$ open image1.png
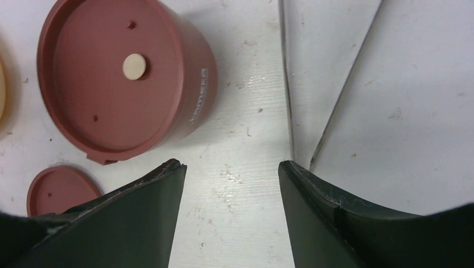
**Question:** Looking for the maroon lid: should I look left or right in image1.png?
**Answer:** left

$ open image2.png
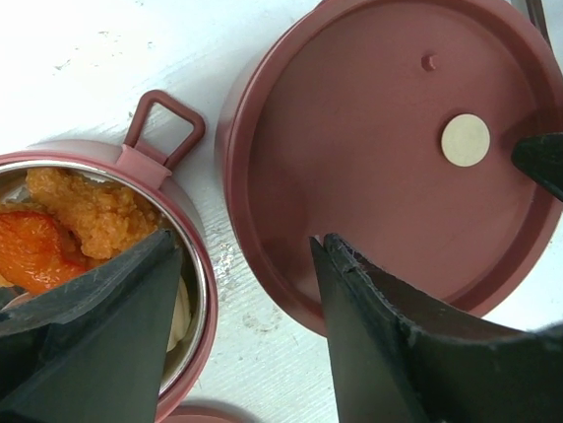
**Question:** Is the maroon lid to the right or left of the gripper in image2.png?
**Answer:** right

